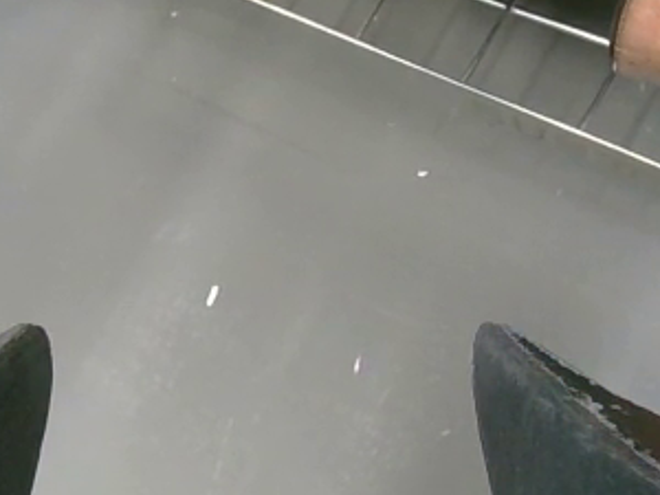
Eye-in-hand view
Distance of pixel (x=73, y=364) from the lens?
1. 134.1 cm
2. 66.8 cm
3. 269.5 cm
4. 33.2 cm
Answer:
4. 33.2 cm
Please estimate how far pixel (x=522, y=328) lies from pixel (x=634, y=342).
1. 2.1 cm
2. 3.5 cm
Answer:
2. 3.5 cm
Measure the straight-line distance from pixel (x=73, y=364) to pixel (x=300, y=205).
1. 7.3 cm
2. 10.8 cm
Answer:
2. 10.8 cm
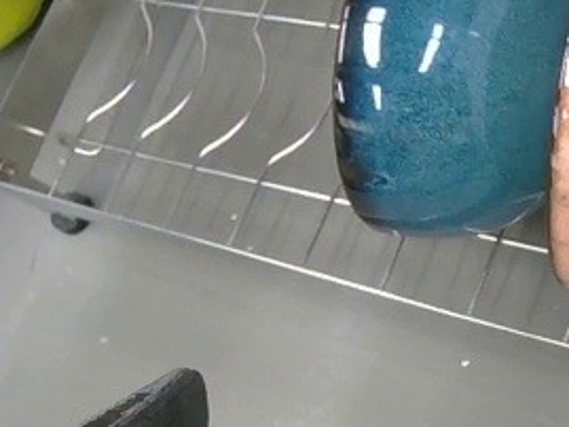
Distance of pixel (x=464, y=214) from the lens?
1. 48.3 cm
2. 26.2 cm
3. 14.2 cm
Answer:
2. 26.2 cm
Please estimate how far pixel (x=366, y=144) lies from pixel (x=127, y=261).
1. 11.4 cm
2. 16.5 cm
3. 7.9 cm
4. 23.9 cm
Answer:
4. 23.9 cm
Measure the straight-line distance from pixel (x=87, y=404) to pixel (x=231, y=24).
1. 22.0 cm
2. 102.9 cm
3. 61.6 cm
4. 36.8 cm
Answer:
1. 22.0 cm
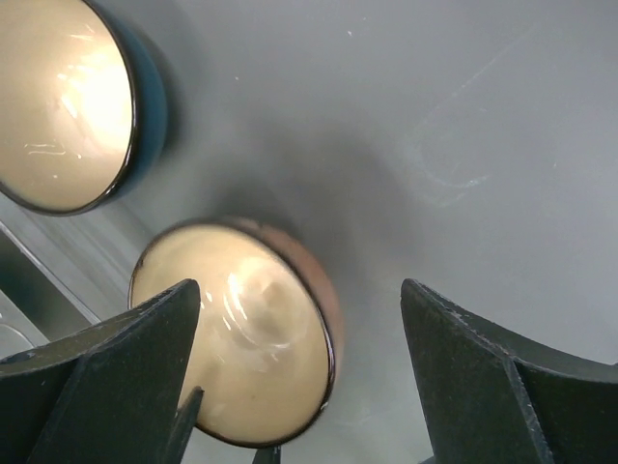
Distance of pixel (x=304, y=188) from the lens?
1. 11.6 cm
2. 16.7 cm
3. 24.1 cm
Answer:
3. 24.1 cm
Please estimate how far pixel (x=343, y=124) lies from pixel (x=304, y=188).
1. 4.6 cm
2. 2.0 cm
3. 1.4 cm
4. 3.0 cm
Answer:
1. 4.6 cm
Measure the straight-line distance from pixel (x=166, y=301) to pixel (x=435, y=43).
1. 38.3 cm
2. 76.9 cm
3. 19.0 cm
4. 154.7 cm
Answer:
3. 19.0 cm
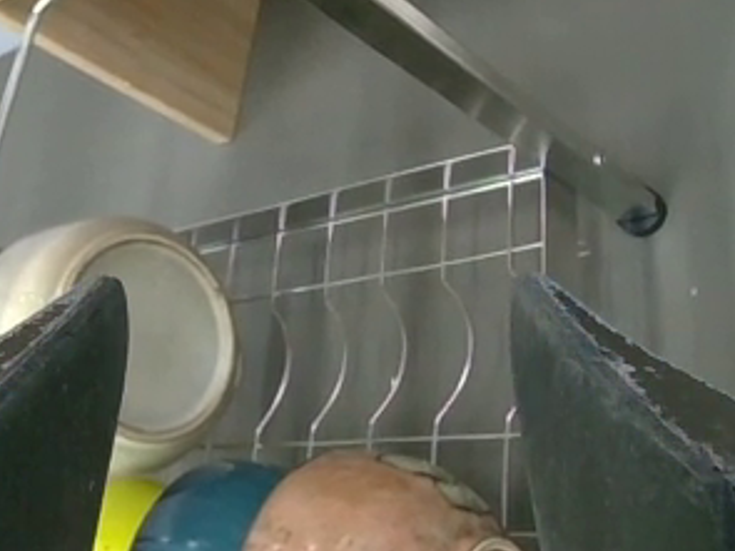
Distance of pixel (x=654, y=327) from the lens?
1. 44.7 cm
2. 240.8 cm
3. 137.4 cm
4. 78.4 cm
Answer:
1. 44.7 cm
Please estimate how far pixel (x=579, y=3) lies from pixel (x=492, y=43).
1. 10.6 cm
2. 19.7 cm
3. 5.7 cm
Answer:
3. 5.7 cm
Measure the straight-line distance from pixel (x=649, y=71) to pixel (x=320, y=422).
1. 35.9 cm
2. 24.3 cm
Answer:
2. 24.3 cm
